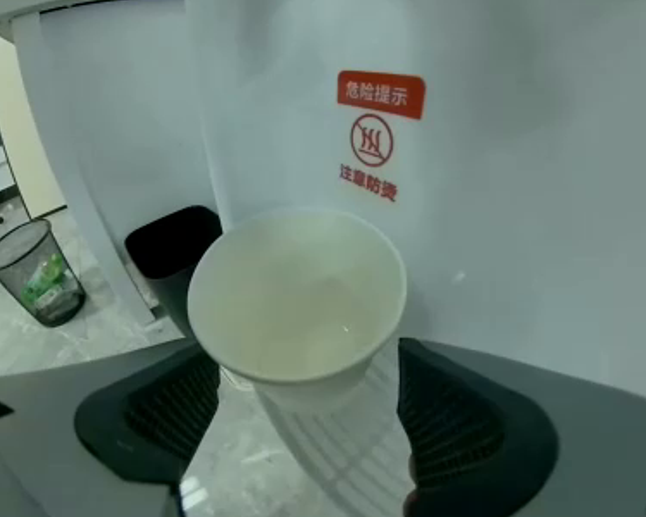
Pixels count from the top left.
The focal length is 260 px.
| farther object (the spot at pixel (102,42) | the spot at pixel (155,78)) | The spot at pixel (155,78) |
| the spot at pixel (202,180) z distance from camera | 23.7 in |
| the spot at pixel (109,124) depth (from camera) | 14.6 in |
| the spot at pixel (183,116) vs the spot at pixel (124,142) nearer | The spot at pixel (124,142) |
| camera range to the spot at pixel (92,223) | 16.6 in |
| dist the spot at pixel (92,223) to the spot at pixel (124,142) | 7.3 in |
